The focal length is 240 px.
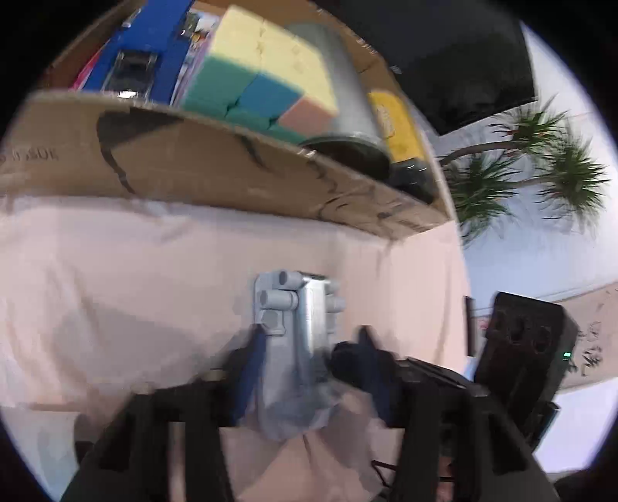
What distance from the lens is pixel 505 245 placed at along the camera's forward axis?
1.144 metres

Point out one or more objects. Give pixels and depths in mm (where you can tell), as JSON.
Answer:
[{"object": "potted plant", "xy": [532, 166]}, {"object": "yellow can", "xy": [393, 123]}, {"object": "pink cloth", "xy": [116, 290], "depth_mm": 73}, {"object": "dark screen", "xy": [455, 58]}, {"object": "cardboard box", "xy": [217, 170], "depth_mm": 84}, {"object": "silver can", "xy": [343, 95]}]

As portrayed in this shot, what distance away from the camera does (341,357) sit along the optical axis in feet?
0.358

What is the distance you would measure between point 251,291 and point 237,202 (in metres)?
0.047

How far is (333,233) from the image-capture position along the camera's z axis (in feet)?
0.581

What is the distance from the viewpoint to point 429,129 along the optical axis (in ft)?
3.289

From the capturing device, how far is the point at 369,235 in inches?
8.33

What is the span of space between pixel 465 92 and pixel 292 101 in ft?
3.625

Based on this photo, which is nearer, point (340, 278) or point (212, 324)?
point (212, 324)

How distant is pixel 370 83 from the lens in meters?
0.335

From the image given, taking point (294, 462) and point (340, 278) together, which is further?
point (340, 278)

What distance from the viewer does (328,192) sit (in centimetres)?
11.9

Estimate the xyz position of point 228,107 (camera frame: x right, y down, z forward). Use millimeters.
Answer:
(-29, -55, 68)

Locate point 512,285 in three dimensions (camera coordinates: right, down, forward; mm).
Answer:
(1336, 155, 1145)

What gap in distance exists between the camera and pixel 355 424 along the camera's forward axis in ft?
0.498

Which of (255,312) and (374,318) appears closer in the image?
(255,312)

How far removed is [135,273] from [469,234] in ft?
4.872

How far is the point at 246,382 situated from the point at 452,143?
154.1cm
